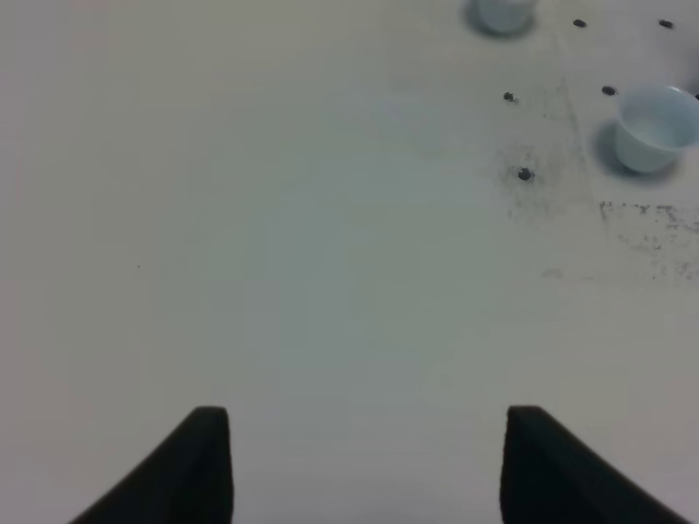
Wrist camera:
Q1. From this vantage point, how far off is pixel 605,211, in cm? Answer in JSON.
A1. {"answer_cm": 44.1}

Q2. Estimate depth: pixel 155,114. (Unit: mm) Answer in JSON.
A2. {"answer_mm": 470}

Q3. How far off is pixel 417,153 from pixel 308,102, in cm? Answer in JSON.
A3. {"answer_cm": 9.1}

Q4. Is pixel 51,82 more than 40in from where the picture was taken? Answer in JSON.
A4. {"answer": false}

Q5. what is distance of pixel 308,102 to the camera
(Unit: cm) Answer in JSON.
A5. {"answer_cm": 48.4}

